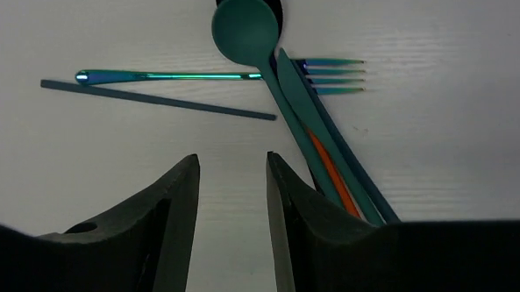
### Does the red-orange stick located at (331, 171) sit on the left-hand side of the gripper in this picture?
No.

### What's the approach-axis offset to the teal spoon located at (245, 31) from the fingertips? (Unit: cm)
10.2 cm.

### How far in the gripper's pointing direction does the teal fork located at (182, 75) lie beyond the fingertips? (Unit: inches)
It's 3.9 in.

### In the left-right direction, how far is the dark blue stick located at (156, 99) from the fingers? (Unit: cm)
That's 5.8 cm left.

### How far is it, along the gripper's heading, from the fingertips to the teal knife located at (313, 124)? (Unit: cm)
Close to 5.5 cm.

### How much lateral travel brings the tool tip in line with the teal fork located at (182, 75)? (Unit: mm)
38 mm left, more or less.

